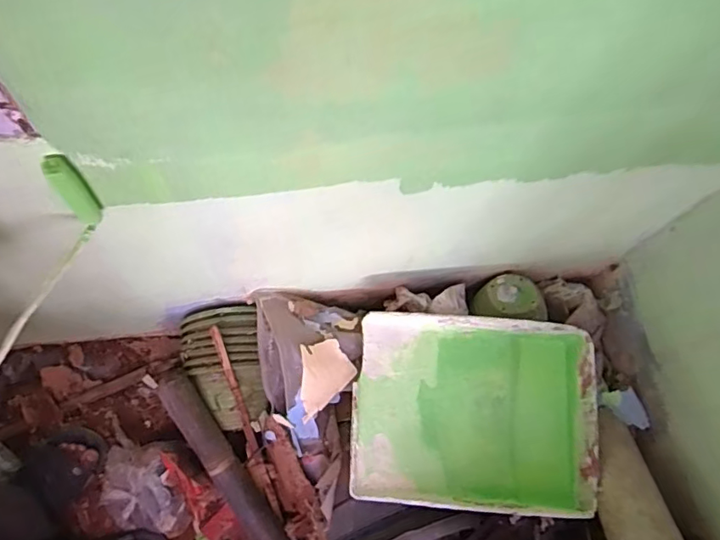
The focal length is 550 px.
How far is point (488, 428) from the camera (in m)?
0.796
